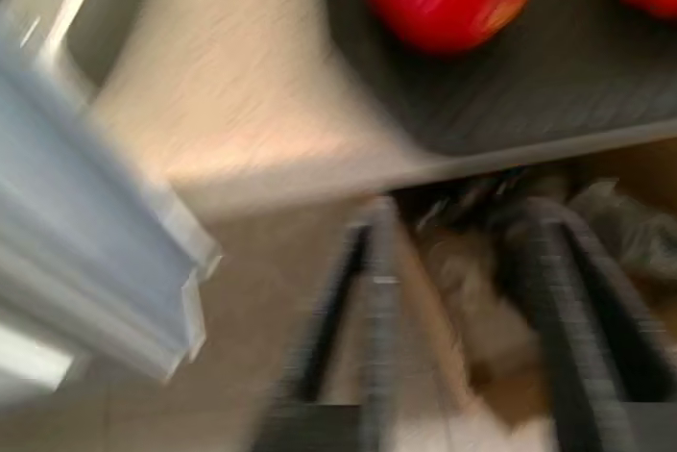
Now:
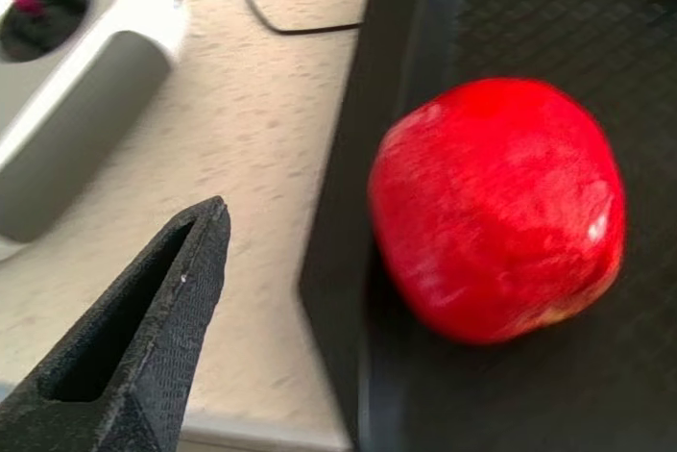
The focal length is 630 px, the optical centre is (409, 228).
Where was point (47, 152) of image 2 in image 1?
[97, 14]
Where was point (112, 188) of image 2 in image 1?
[143, 49]
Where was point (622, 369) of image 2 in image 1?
[556, 52]
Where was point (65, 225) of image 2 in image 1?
[116, 81]
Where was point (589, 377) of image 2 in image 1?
[536, 61]
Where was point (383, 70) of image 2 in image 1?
out of view
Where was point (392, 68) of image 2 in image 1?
out of view
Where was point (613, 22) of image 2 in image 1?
out of view
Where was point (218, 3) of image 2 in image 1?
out of view
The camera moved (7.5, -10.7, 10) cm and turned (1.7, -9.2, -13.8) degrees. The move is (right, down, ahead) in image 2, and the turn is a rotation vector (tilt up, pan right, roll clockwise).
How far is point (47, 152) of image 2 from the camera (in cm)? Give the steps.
In image 1: (97, 14)
Lens distortion: small
Corrected for the turn = (97, 14) rotated by (-1.7, 9.2, 13.8) degrees = (269, -6)
Shift in x = 269 − 47 = 222 px
Pixels from centre = 269 − 409 = -140 px
Depth = (focal length × move right − pixels from centre × move ahead) / shift = (630 × 7.5 − (-140) × 10) / 222 = (4725 − (-1400)) / 222 = 6125 / 222 = 27.6 cm
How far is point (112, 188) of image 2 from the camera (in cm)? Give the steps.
In image 1: (143, 49)
Lens distortion: small
Corrected for the turn = (143, 49) rotated by (-1.7, 9.2, 13.8) degrees = (301, 33)
Shift in x = 301 − 112 = 189 px
Pixels from centre = 301 − 409 = -108 px
Depth = (focal length × move right − pixels from centre × move ahead) / shift = (630 × 7.5 − (-108) × 10) / 189 = (4725 − (-1080)) / 189 = 5805 / 189 = 30.7 cm
